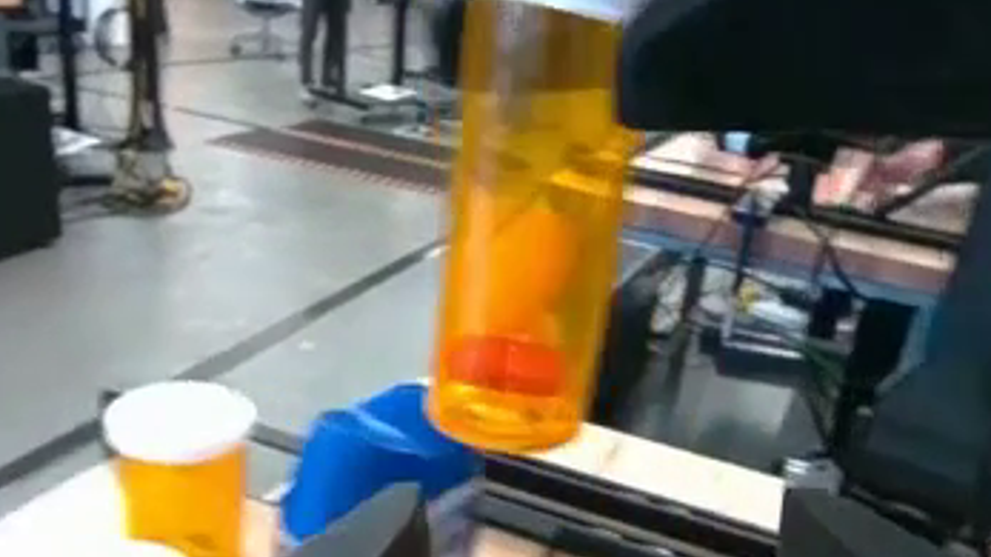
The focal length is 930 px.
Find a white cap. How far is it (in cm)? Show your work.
Position in the image: (178, 421)
Edges: (104, 422), (255, 422)
Apparent size = 255 - 104 = 151 px
Physical size ~ 4.8 cm
Distance = focal length * physical size / apparent size = 930 * 4.8 / 151 = 29.6 cm
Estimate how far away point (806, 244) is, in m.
1.515
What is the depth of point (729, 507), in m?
0.702
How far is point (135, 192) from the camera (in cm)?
388.0
